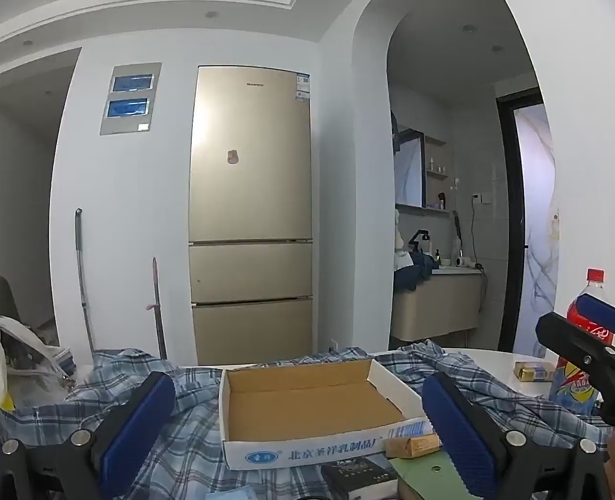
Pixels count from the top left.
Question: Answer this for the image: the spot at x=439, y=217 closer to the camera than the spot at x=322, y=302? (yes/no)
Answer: No.

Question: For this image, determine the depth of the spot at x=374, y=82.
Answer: About 148 cm.

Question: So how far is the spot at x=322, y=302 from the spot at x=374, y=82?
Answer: About 136 cm.

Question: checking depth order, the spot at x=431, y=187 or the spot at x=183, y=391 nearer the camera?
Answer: The spot at x=183, y=391.

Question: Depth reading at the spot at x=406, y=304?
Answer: About 159 cm.

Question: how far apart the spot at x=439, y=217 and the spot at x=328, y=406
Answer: About 214 cm.

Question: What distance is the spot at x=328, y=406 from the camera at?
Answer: About 37 cm.

